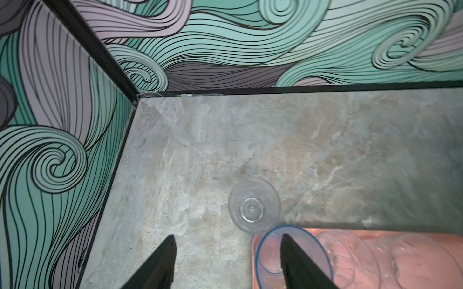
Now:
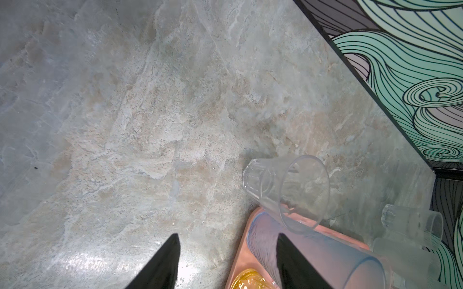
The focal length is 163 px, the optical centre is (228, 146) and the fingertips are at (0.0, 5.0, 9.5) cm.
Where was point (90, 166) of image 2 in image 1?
[150, 240]
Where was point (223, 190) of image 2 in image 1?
[226, 229]
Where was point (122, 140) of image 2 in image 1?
[161, 220]
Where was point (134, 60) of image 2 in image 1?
[158, 180]
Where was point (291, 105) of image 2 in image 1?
[256, 147]
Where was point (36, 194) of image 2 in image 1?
[132, 261]
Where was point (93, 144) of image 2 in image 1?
[149, 228]
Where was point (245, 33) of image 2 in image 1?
[207, 131]
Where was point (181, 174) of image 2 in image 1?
[194, 227]
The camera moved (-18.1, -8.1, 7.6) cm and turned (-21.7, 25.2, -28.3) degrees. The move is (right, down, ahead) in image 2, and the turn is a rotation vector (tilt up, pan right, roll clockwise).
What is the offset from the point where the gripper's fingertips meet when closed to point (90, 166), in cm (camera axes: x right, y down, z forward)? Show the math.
In image 1: (150, 240)
Lens distortion: small
With the camera's turn undone = (150, 240) rotated by (21.7, -25.2, 28.3) degrees = (11, 113)
Disparity in x = 11 - 90 = -79 px
Pixels from centre = 11 - 228 = -217 px
Depth = (focal length × move right - pixels from centre × move ahead) / disparity = (163 × (-18.1) - (-217) × 7.6) / (-79) = (-2950.3 - (-1649.2)) / (-79) = -1301.1 / (-79) = 16.5 cm
Right of the camera = (x - centre x) × depth / focal length = (90 - 228) × 16.5 / 163 = -14.0 cm
Down from the camera = (y - centre y) × depth / focal length = (166 - 146) × 16.5 / 163 = 2.0 cm
From the fingertips = (right, down, depth) - fingertips = (-14.0, 2.0, 16.5) - (0.0, 5.0, 9.5) = (-14.0, -3.0, 7.0) cm
Between the fingers? no
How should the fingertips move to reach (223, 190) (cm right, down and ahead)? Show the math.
In image 1: (226, 229)
Lens distortion: small
With the camera's turn undone = (226, 229) rotated by (21.7, -25.2, 28.3) degrees = (128, 140)
Disparity in x = 128 - 223 = -95 px
Pixels from centre = 128 - 228 = -100 px
Depth = (focal length × move right - pixels from centre × move ahead) / disparity = (163 × (-18.1) - (-100) × 7.6) / (-95) = (-2950.3 - (-760)) / (-95) = -2190.3 / (-95) = 23.1 cm
Right of the camera ≈ -0.7 cm
Down from the camera ≈ 5.8 cm
From the fingertips = (right, down, depth) - fingertips = (-0.7, 5.8, 23.1) - (0.0, 5.0, 9.5) = (-0.7, 0.8, 13.6) cm
Between the fingers? no
